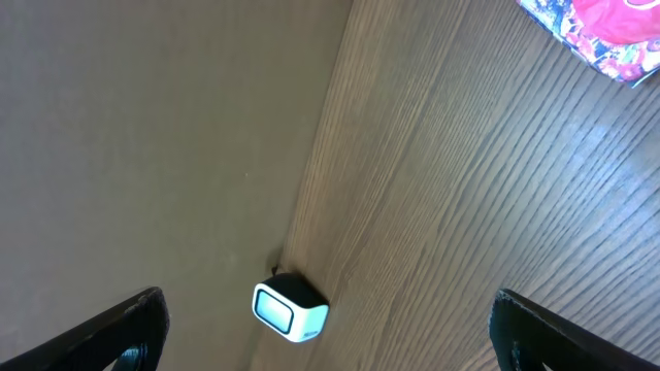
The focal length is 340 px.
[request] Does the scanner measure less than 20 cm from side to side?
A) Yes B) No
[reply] A
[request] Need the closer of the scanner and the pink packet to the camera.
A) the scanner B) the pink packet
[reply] B
